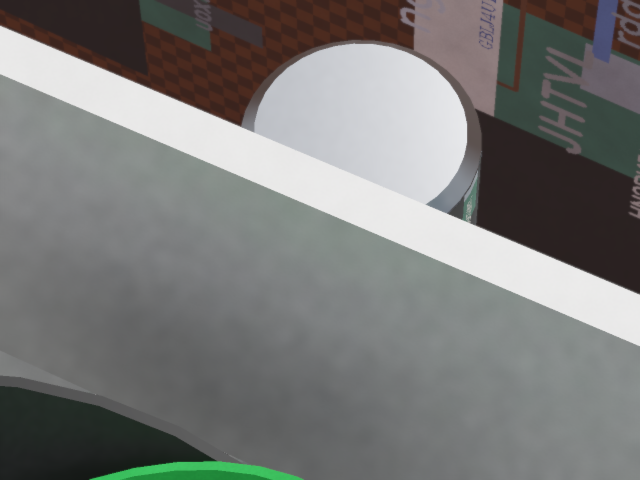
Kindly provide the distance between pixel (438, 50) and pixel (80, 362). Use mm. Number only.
545
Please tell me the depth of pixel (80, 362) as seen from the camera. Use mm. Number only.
796
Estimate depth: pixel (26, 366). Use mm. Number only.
816
